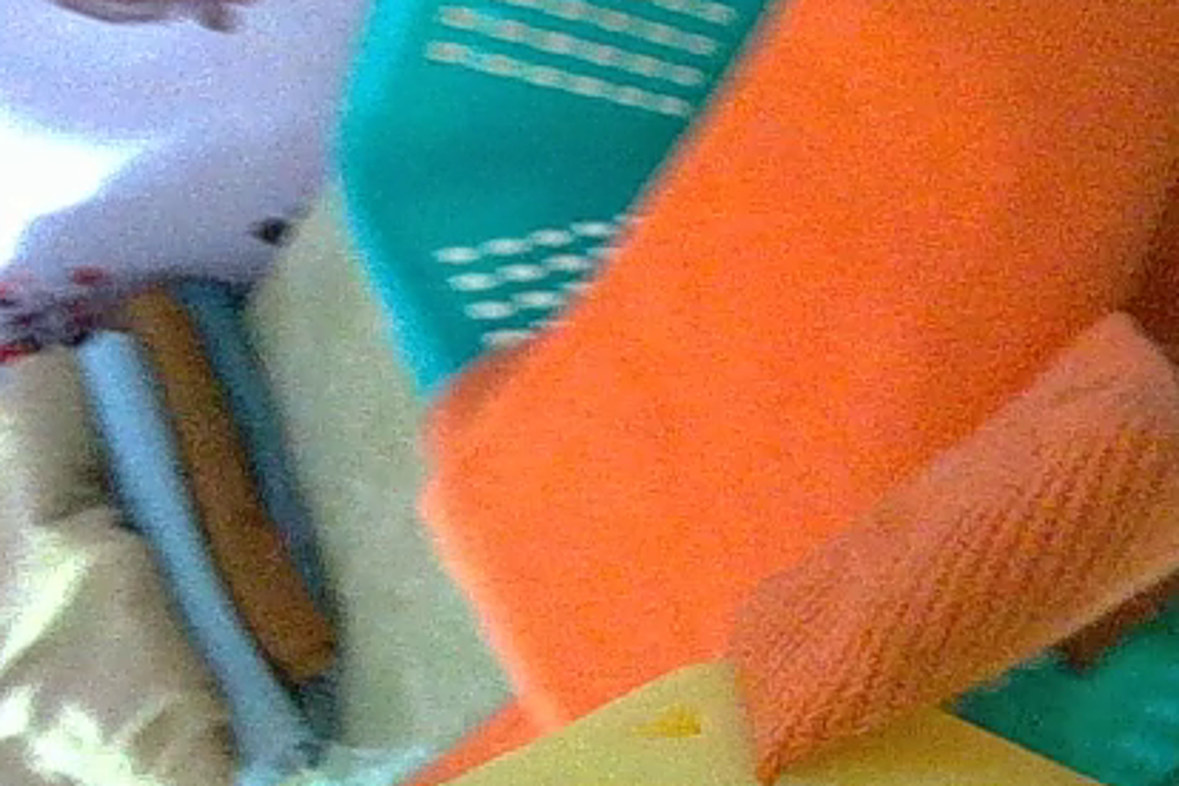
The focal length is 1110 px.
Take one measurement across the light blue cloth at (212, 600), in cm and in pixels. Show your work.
Actual span: about 24.9 cm
Opposite edges: (104, 331), (283, 778)
Span in the image = sqrt((283 - 104)^2 + (778 - 331)^2) = 482 px
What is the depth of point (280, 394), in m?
0.610
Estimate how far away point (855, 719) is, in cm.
7.7
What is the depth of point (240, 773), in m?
0.498
